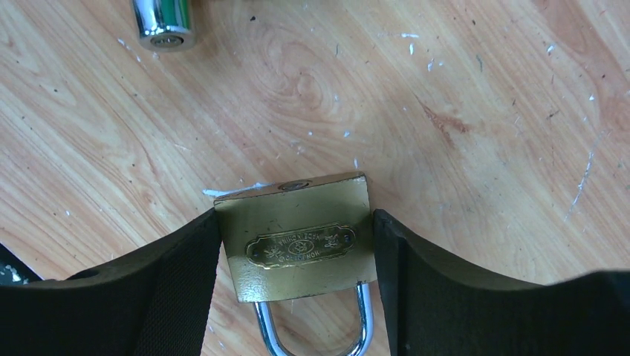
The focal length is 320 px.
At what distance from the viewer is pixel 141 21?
11.3 cm

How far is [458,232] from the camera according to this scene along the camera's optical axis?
0.502ft

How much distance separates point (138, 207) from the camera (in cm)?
15.4

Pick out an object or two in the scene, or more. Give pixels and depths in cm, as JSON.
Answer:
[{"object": "brass padlock", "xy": [301, 237], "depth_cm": 14.0}, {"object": "shackle", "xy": [264, 334], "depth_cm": 15.8}]

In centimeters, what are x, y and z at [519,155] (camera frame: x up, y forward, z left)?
(0.9, 14.5, -9.5)

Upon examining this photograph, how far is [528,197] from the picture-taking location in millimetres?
149

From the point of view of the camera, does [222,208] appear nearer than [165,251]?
No

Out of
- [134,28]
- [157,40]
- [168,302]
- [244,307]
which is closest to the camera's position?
[168,302]

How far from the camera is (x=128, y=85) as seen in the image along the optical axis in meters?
0.142

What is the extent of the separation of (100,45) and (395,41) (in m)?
0.128

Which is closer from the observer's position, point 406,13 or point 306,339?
point 406,13

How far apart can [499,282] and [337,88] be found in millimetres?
99

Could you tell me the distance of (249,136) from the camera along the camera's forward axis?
0.145m

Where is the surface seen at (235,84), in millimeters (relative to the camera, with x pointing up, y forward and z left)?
(40, 141, 34)

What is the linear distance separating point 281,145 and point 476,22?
0.322 ft

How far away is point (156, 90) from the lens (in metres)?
0.142

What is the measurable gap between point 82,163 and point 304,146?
10.6 centimetres

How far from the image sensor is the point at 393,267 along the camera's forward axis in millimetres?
110
